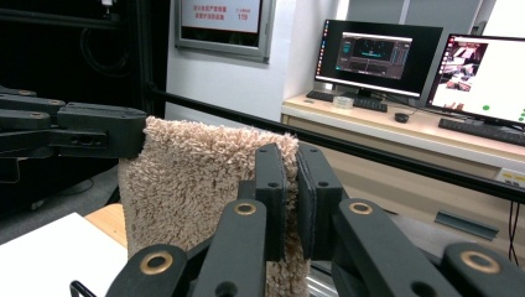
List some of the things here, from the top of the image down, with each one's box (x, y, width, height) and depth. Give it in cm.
framed wall display: [175, 0, 100, 62], 135.6 cm
black computer monitor: [315, 20, 127, 79], 149.7 cm
black computer monitor: [427, 35, 98, 91], 124.0 cm
black keyboard: [306, 90, 82, 23], 142.9 cm
black computer mouse: [395, 113, 15, 11], 125.0 cm
black keyboard: [438, 119, 87, 27], 112.1 cm

